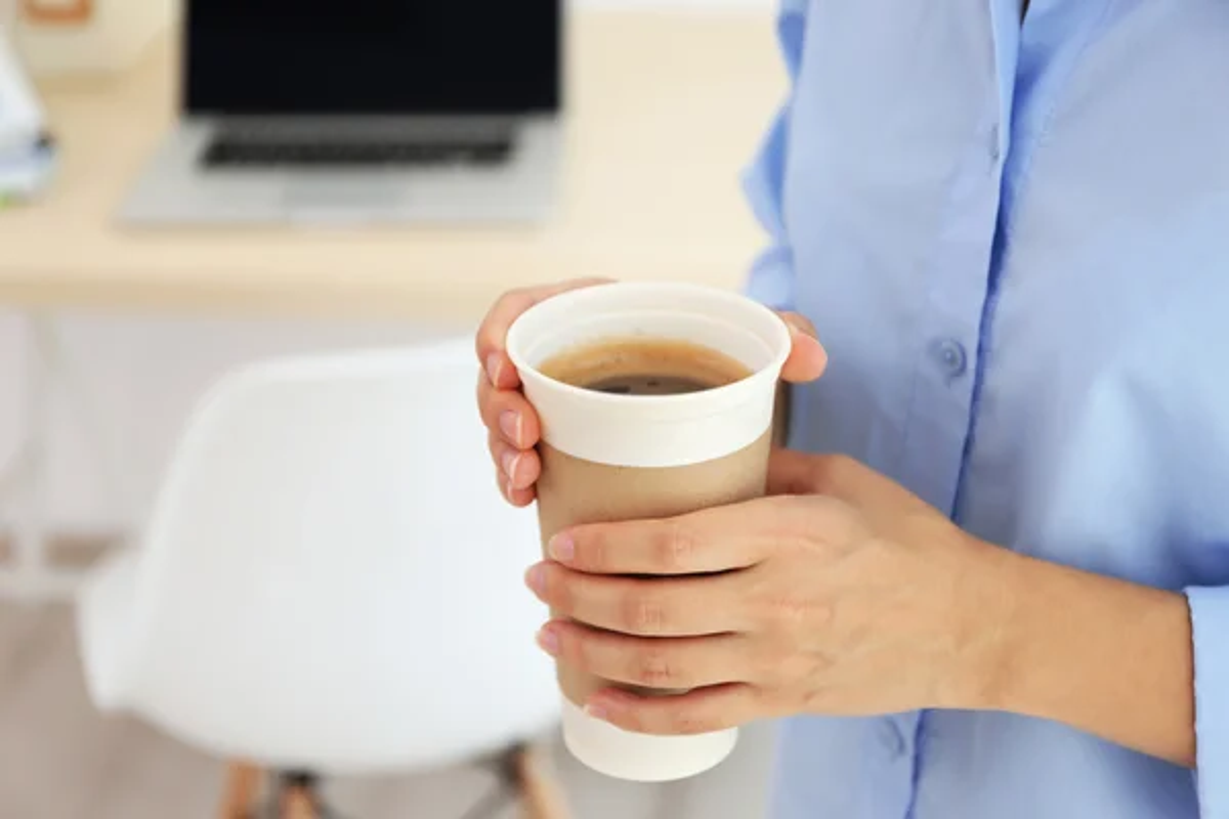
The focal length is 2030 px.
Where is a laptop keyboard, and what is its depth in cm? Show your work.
Location: (351, 154)
Edge pixels: (203, 158), (511, 154)
Size in the image = sqrt((511 - 203)^2 + (158 - 154)^2) = 308 px
Actual size ≈ 27.0 cm
Distance = focal length * actual size / size in the image = 2030 * 27.0 / 308 = 178.0 cm
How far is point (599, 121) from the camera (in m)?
1.923
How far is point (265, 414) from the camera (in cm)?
133.6
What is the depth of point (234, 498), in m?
1.389
